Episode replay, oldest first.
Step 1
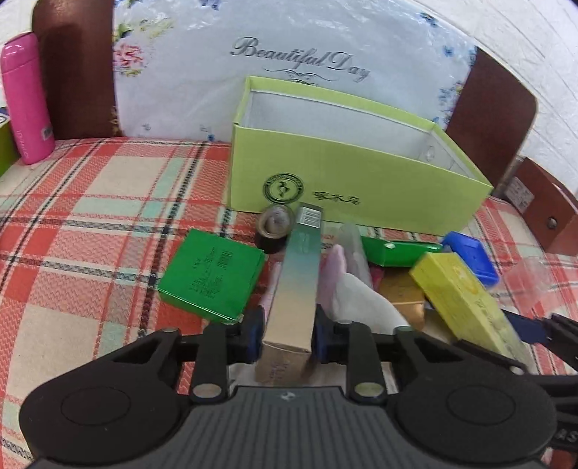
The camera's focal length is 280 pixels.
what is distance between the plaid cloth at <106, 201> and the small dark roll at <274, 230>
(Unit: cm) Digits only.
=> 17.5
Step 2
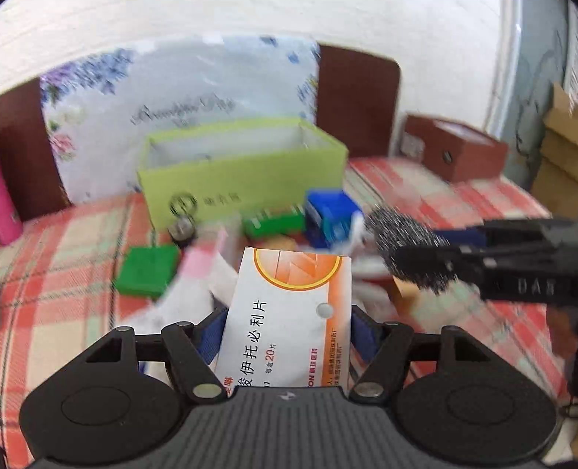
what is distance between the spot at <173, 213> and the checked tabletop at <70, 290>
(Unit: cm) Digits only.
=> 16.9
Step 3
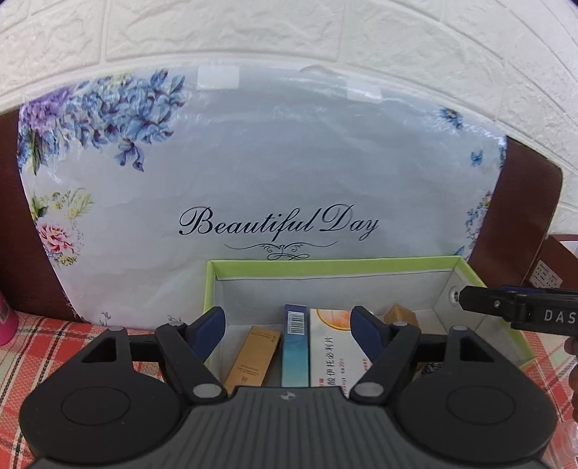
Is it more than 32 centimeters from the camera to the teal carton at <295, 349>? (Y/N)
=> N
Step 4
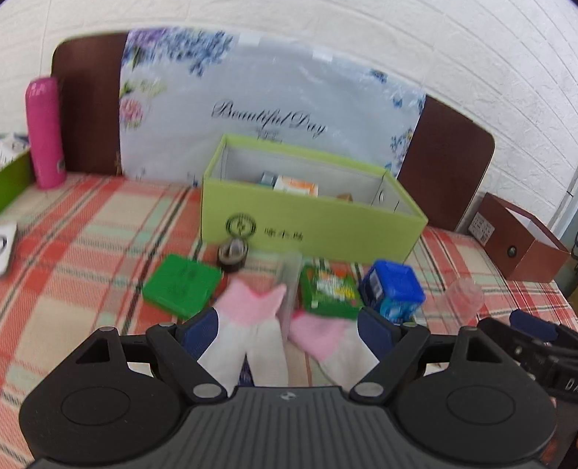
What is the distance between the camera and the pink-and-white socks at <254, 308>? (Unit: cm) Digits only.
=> 24.5
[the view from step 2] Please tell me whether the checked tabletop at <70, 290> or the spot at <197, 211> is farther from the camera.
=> spot at <197, 211>
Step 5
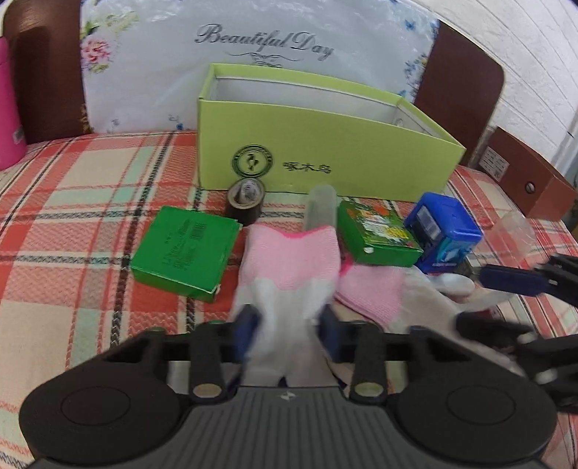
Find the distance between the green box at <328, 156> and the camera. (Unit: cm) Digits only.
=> 24.0
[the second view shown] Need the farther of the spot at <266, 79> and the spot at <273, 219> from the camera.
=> spot at <266, 79>
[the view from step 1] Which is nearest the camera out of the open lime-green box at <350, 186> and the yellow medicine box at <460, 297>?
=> yellow medicine box
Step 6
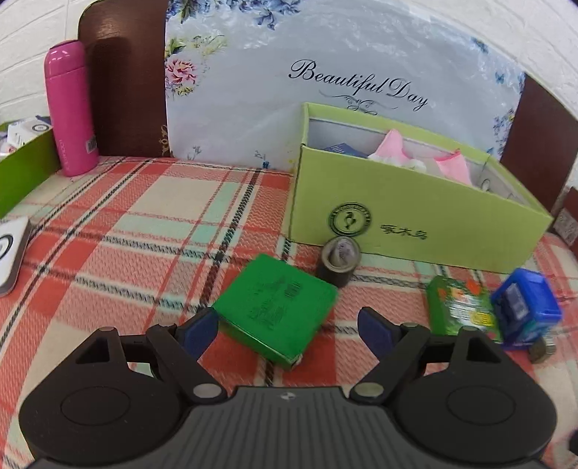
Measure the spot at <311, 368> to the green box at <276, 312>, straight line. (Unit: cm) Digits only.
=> 4.2
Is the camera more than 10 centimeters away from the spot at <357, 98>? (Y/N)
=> Y
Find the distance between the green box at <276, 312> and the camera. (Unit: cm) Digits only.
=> 16.3
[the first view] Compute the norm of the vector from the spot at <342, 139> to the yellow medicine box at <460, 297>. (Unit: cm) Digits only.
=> 28.7
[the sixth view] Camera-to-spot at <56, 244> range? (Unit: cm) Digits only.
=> 19.0
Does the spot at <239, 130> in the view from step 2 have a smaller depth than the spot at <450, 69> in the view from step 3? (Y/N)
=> N
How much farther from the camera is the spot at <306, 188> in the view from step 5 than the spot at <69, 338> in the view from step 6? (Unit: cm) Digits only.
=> 13.2
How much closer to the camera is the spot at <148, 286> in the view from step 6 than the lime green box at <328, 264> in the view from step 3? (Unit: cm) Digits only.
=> 7.2
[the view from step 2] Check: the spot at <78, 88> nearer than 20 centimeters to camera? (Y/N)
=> N
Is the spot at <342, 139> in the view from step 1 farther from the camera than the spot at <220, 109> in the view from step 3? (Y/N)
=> Y
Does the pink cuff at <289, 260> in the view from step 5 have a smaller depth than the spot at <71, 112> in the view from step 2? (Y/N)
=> Y
